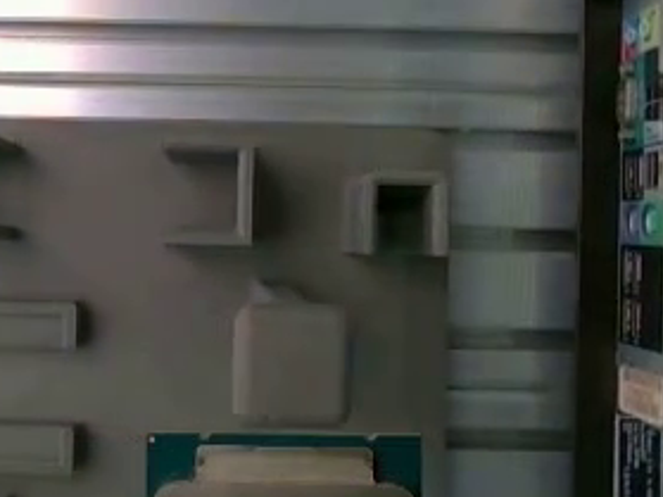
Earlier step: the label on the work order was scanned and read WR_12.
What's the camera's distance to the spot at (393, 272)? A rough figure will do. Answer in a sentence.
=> The depth is 38 centimetres.
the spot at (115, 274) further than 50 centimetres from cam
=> nope
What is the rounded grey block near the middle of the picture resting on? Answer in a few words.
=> the flat grey board
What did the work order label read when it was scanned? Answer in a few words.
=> WR_12
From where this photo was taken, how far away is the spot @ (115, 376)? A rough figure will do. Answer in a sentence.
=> It's about 37 centimetres away.
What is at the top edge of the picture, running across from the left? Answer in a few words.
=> a shiny ribbed metal surface
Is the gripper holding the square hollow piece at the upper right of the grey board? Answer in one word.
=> No
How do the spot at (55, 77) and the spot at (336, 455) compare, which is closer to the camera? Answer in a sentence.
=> The spot at (336, 455) is nearer the lens.
